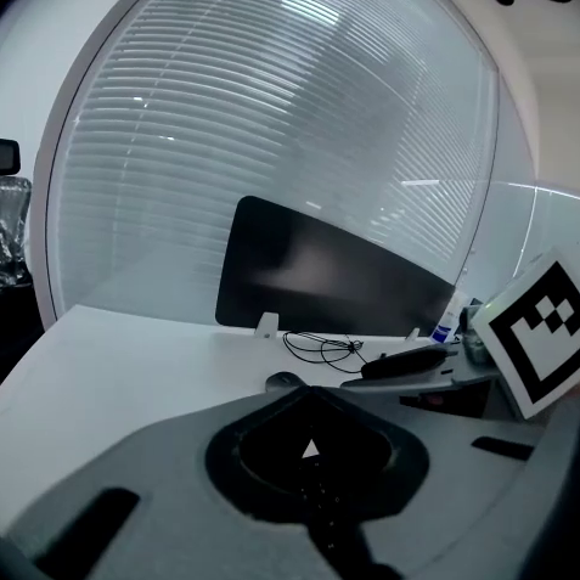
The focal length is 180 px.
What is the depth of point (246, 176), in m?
0.276
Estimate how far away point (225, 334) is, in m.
0.331
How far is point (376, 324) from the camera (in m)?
0.502
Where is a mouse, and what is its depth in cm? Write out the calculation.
Pixel: (282, 381)
Endpoints: (265, 383), (299, 377)
Span in the image = sqrt((299 - 265)^2 + (383 - 377)^2) = 35 px
Actual span: about 5.2 cm
Depth = focal length * actual span / span in the image = 180 * 5.2 / 35 = 26.7 cm
